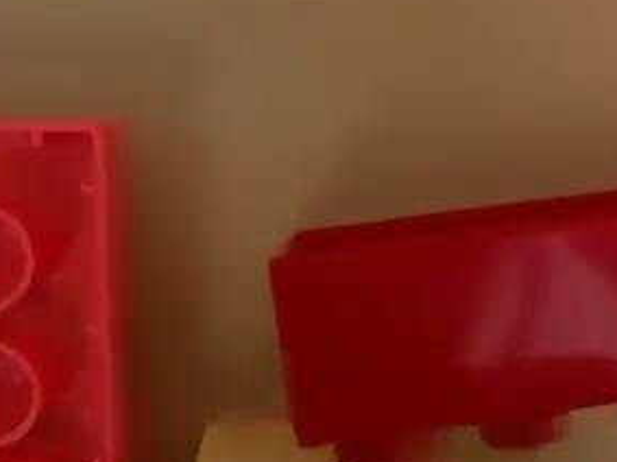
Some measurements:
**Question:** How far away does the point at (149, 64) sit from the point where this was shot?
**Answer:** 11.6 cm

**Question:** The point at (461, 114) is how far from the camera?
**Answer:** 11.4 cm

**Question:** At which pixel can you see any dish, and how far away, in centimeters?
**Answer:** no dish visible

**Question:** Is a red plastic brick in the frame? Yes or no?
**Answer:** yes

